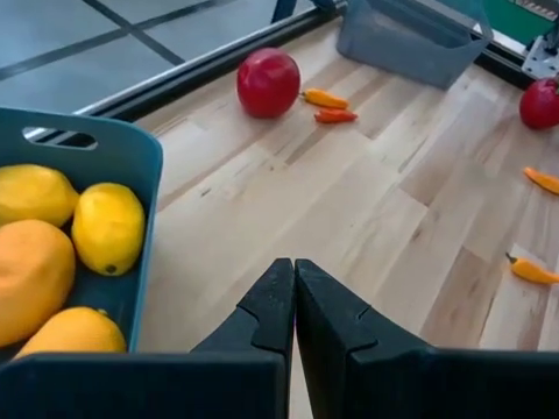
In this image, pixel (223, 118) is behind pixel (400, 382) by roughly 14 inches.
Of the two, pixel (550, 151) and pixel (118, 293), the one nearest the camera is pixel (118, 293).
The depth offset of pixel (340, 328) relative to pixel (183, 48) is -77 inches.
